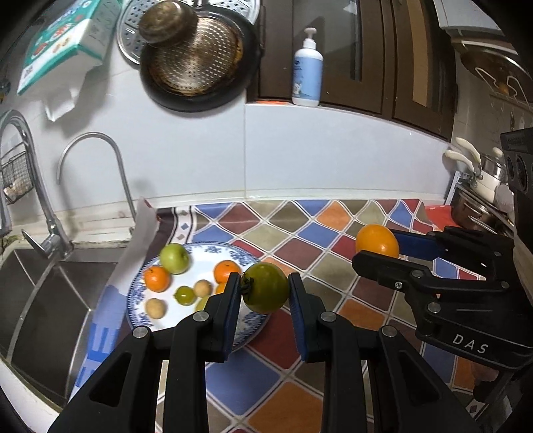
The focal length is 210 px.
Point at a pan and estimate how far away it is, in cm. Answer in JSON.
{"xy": [202, 72], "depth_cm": 26.0}
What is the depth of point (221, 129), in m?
0.362
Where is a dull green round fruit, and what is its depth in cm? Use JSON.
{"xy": [263, 283], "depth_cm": 10.4}
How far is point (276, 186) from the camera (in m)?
0.448
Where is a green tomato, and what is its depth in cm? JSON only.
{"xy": [184, 295], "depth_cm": 24.8}
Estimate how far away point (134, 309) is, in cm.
22.9
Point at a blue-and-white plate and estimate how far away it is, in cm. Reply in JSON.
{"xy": [206, 254], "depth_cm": 34.3}
